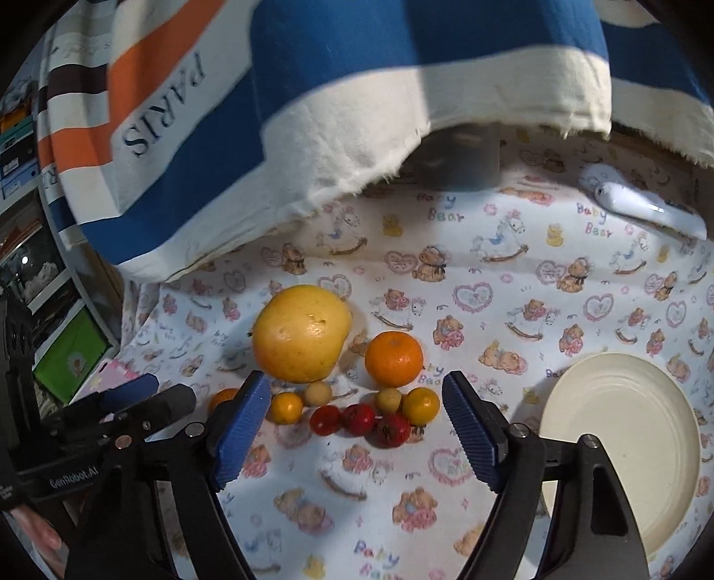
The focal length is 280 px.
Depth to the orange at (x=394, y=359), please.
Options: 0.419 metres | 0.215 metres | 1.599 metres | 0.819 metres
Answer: 0.215 metres
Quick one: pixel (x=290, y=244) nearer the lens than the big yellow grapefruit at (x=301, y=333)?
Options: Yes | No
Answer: No
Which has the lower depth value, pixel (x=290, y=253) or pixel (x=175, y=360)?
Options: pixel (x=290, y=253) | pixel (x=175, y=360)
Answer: pixel (x=290, y=253)
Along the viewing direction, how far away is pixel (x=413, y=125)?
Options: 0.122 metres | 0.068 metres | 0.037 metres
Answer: 0.122 metres
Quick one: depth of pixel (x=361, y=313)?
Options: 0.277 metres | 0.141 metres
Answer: 0.277 metres
